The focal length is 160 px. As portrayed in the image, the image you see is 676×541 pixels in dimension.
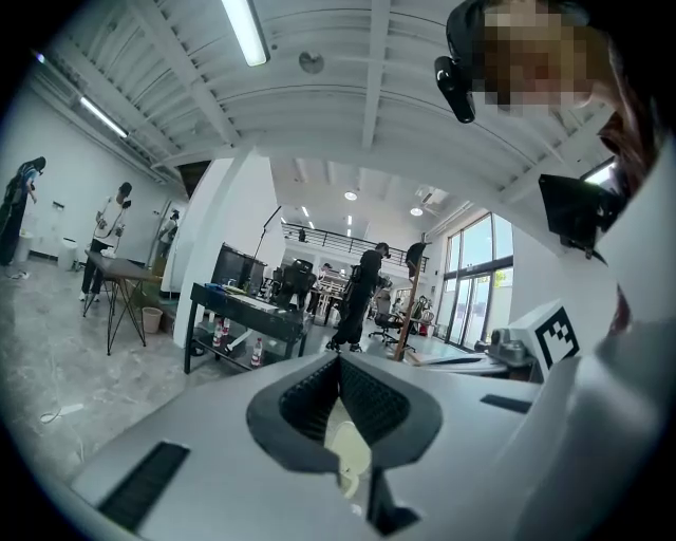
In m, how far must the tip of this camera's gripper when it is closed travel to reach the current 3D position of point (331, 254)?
5.611

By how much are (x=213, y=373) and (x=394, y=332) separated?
4006 mm

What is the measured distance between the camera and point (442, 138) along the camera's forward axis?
1.315 m

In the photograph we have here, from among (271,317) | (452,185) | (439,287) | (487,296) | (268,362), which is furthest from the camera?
(439,287)

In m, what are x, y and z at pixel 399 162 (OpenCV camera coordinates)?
(0.757, -1.376, 1.676)

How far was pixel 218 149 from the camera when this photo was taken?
181.8 centimetres

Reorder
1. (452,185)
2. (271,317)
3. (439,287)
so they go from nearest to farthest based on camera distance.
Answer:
(271,317) < (452,185) < (439,287)

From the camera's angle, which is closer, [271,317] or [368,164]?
[271,317]

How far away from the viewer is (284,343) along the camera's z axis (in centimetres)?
199.8

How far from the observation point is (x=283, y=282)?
2316 mm

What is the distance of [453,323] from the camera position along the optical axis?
4.990 meters

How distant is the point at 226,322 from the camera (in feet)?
4.902

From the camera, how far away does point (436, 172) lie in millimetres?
1644

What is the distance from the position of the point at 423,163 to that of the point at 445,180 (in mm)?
359

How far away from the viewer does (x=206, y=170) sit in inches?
77.42

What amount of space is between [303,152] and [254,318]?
2056 millimetres

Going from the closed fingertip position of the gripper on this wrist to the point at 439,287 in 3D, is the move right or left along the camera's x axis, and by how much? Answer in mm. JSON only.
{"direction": "right", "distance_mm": 4056}

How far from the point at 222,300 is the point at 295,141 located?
2111 mm

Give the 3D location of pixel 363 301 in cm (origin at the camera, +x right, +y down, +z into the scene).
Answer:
(34.1, 38.4, 211.8)

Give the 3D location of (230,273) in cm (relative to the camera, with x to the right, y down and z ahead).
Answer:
(-167.7, -0.1, 221.9)

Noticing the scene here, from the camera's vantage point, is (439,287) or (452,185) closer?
(452,185)

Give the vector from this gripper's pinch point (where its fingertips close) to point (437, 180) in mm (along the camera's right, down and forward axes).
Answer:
(1249, -1235, 1559)

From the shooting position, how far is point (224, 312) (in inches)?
41.46

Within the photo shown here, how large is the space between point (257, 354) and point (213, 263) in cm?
132.4

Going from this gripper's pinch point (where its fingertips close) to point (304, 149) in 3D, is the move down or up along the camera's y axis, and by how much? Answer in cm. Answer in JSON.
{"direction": "up", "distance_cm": 165.3}

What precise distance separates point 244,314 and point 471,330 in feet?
19.877

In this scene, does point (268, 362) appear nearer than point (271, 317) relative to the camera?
No
